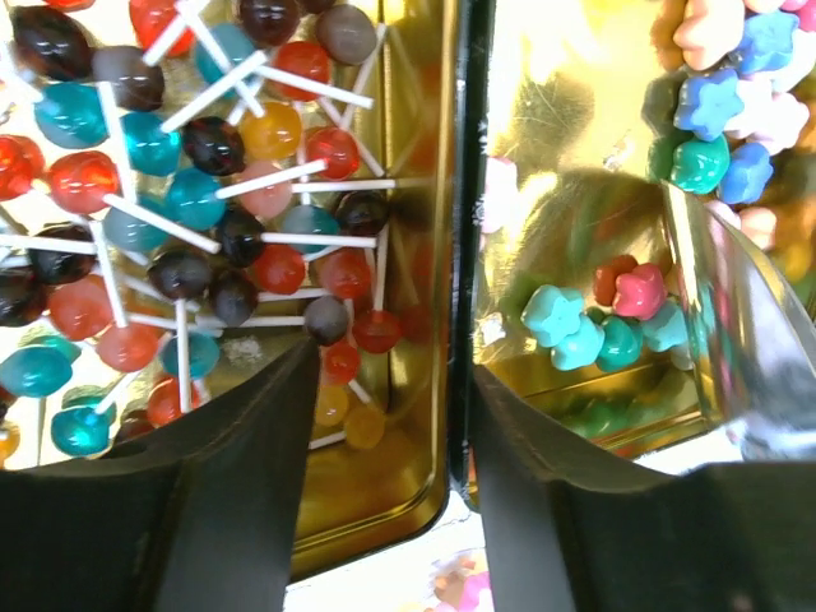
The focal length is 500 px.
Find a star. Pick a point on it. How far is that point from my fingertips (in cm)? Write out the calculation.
Where the fingertips would meet: at (390, 375), depth: about 14.9 cm
Star: at (709, 101), depth: about 17.3 cm
Forward = object depth - fingertip depth = 17.3 - 14.9 = 2.4 cm
Right of the fingertips: about 11.1 cm
Down from the fingertips: about -9.3 cm
Total distance = sqrt(forward^2 + right^2 + down^2) = sqrt(2.4^2 + 11.1^2 + (-9.3)^2) = 14.7 cm
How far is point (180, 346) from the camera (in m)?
0.137
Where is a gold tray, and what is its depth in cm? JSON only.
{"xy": [366, 500], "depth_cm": 15.4}
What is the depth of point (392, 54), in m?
0.134
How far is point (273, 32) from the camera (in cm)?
11.5
